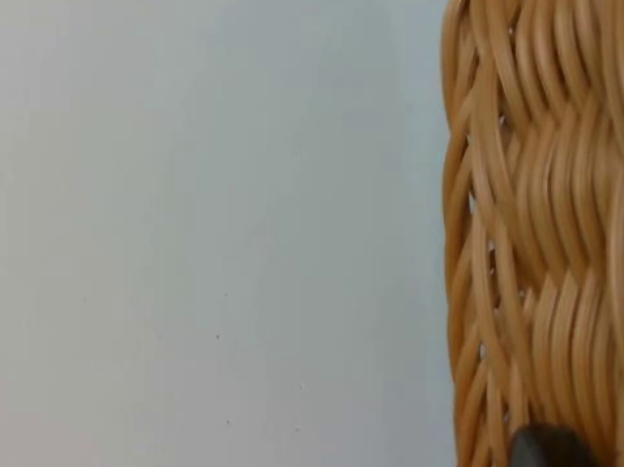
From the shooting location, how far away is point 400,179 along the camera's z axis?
13.77 inches

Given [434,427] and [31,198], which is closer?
[31,198]

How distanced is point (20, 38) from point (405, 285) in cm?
17.8

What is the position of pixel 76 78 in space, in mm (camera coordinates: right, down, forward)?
(-83, -54, 284)

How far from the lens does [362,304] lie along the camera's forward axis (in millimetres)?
329

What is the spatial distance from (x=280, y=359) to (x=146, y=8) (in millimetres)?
142

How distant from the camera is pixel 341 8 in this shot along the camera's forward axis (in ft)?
1.144

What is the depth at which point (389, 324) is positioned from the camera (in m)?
0.335

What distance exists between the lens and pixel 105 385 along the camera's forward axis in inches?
10.71

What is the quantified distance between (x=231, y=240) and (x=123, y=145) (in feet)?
0.174

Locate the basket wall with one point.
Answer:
(575,183)

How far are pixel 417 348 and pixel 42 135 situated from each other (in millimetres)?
173

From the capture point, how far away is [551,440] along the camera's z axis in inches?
4.20

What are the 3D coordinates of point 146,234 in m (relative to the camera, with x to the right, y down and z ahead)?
(-0.059, 0.000, 0.288)

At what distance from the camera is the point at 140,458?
27.4 centimetres

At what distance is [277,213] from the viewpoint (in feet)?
1.036

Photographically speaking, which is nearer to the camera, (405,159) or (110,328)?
(110,328)
